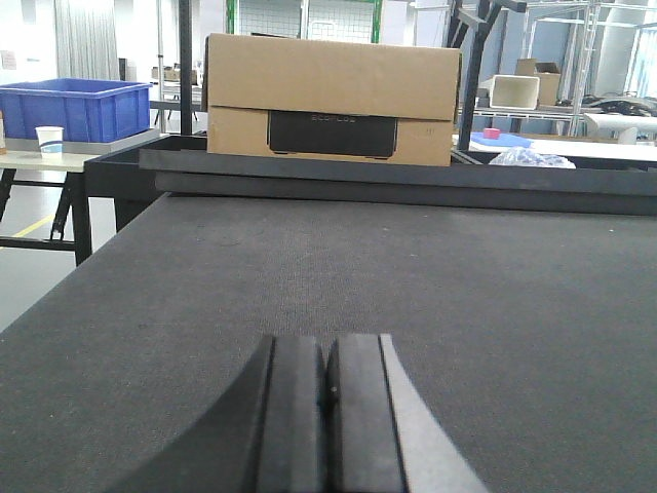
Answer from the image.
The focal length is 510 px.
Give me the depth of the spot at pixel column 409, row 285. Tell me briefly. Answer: The spot at pixel column 409, row 285 appears at a camera distance of 58.5 centimetres.
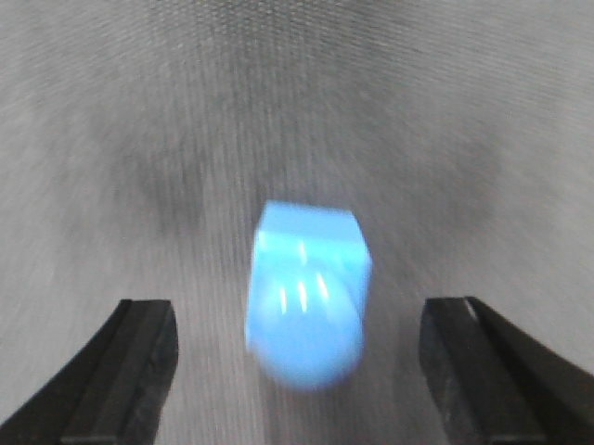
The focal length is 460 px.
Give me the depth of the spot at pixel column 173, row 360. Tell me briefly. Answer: The spot at pixel column 173, row 360 appears at a camera distance of 11.1 centimetres.
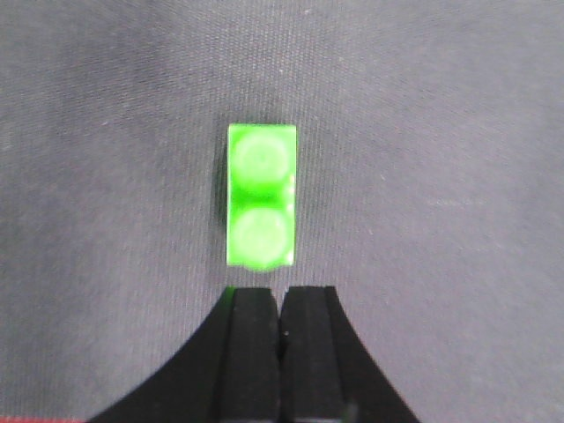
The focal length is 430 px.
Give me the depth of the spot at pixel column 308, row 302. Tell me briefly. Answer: The spot at pixel column 308, row 302 appears at a camera distance of 9.9 centimetres.
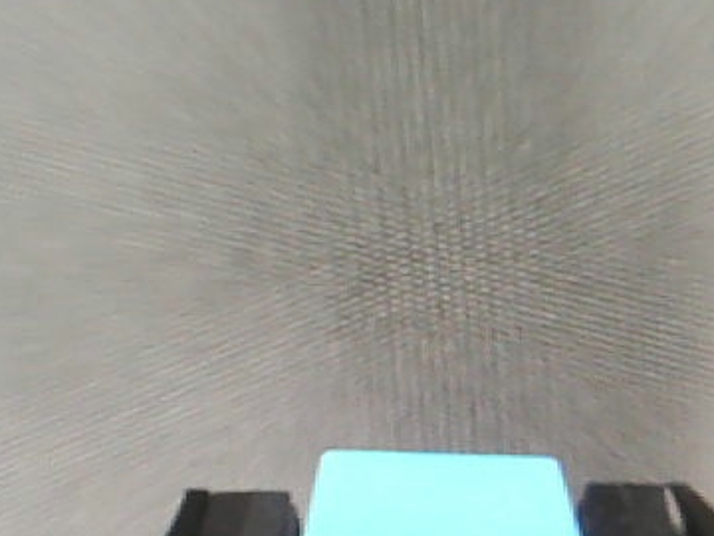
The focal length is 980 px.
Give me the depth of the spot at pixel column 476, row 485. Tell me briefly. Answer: The spot at pixel column 476, row 485 appears at a camera distance of 10.3 centimetres.
